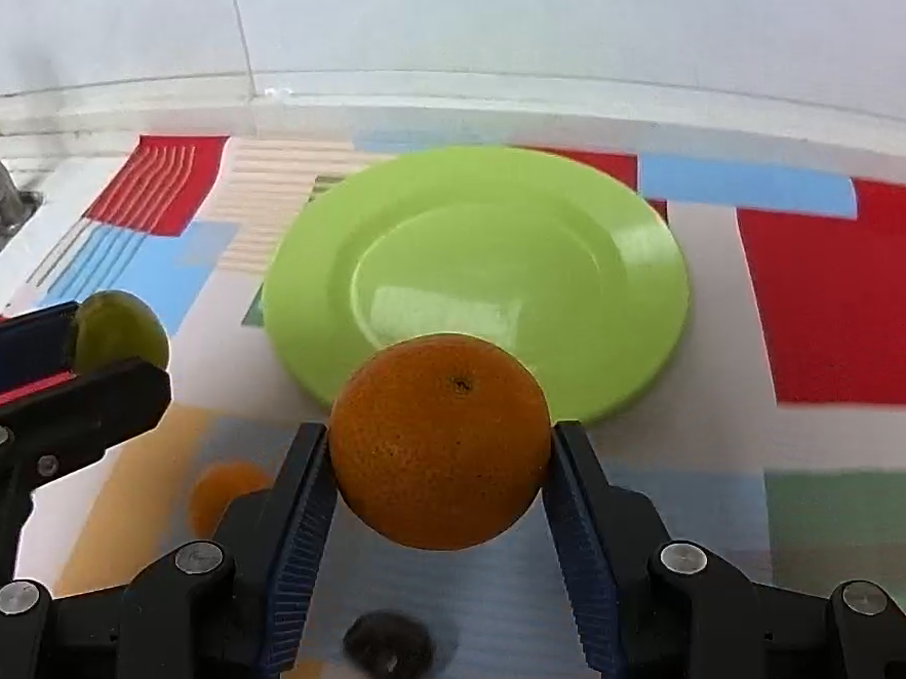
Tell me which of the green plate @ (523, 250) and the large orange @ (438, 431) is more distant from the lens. green plate
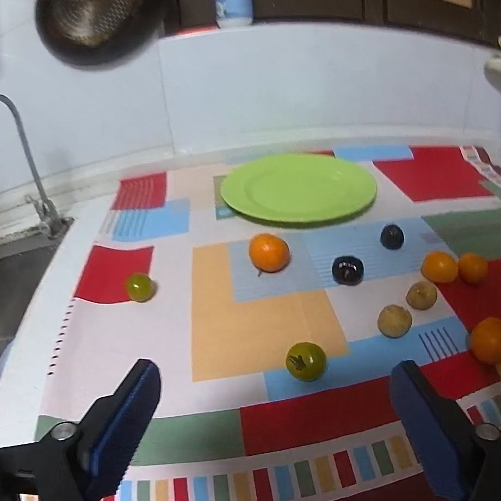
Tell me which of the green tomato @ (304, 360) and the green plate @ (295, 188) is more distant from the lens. green plate
